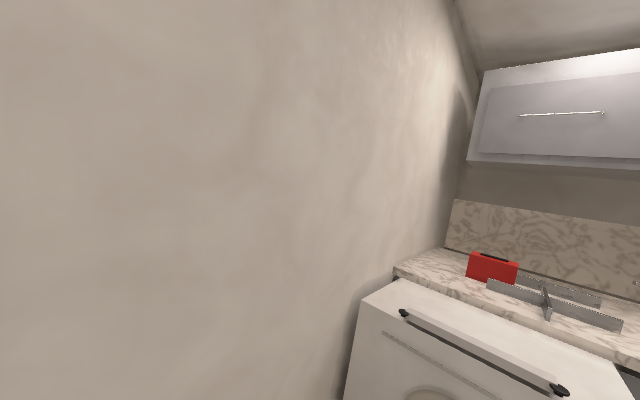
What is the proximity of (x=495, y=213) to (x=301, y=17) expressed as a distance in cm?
251.7

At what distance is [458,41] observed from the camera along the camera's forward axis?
2.077 metres

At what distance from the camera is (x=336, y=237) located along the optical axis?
46.71 inches

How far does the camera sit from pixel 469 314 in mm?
1382

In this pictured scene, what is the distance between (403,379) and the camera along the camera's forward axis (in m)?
1.178

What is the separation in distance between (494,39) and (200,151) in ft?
9.177

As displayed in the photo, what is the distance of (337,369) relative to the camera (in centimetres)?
144.8

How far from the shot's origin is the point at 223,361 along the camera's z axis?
805 millimetres

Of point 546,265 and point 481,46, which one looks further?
point 481,46

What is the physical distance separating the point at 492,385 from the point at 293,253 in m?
0.964

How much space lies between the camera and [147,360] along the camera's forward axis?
0.623 m

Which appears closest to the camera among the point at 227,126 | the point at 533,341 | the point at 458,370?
the point at 227,126

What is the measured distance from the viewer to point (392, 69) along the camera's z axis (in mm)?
1309

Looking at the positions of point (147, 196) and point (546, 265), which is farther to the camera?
point (546, 265)

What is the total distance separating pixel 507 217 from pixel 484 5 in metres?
1.827

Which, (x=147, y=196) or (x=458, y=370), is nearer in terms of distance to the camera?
(x=147, y=196)

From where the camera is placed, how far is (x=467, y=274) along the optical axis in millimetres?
1876

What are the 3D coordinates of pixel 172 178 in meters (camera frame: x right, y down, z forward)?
(-0.371, -0.054, 0.592)

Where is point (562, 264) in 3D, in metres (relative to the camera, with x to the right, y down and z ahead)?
(2.107, 0.560, 2.043)

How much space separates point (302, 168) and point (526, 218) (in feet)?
7.873

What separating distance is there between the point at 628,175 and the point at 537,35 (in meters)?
1.331

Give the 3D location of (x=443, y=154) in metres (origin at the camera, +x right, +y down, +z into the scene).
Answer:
(1.231, -0.454, 2.345)

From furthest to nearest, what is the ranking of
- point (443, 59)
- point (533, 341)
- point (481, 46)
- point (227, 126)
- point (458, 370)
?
point (481, 46) → point (443, 59) → point (533, 341) → point (458, 370) → point (227, 126)
